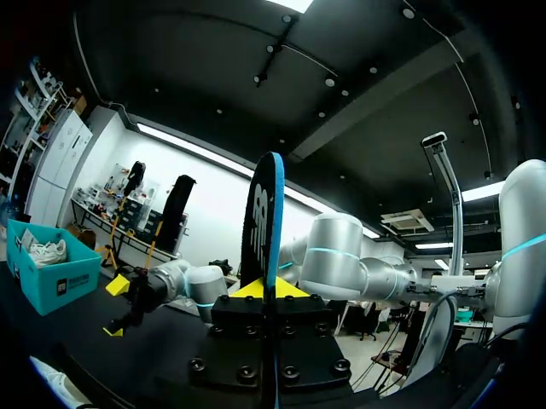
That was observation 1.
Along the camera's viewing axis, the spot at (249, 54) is 1.65 m out.
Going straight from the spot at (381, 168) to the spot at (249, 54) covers 2.89 m.
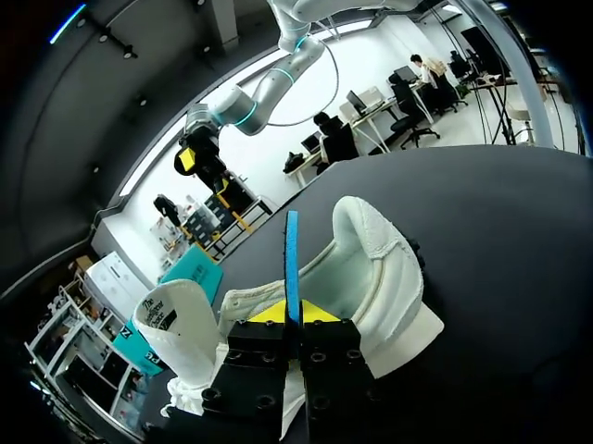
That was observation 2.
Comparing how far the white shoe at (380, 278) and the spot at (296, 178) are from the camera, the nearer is the white shoe at (380, 278).
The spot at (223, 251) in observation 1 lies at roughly 3.00 m from the camera.
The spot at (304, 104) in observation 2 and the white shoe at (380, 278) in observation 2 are 3.40 m apart.
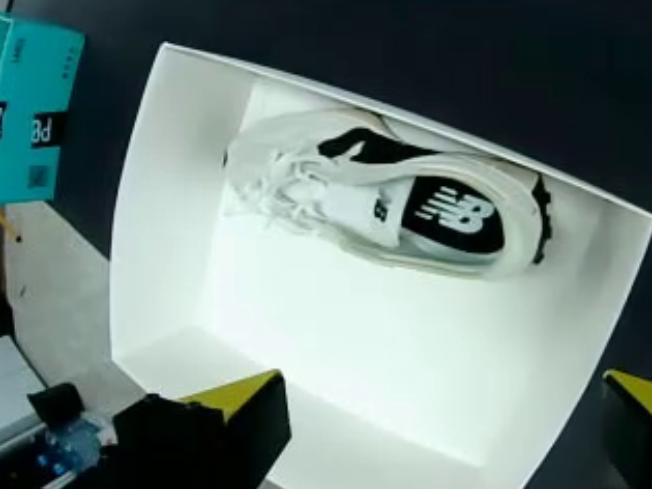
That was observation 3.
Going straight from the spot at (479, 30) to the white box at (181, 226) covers 0.35 m.
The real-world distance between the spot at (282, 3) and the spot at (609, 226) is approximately 0.39 m.
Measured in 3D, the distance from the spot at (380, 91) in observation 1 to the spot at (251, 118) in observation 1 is 2.25 m.
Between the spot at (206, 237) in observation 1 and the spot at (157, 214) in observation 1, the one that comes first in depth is the spot at (157, 214) in observation 1.
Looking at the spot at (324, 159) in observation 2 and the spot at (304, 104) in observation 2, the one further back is the spot at (304, 104) in observation 2.
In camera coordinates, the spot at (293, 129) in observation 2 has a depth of 2.88 m.
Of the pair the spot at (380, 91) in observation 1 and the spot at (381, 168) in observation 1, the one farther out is the spot at (381, 168) in observation 1.
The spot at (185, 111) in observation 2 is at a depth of 2.26 m.
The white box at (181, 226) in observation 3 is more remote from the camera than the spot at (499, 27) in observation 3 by 0.12 m.
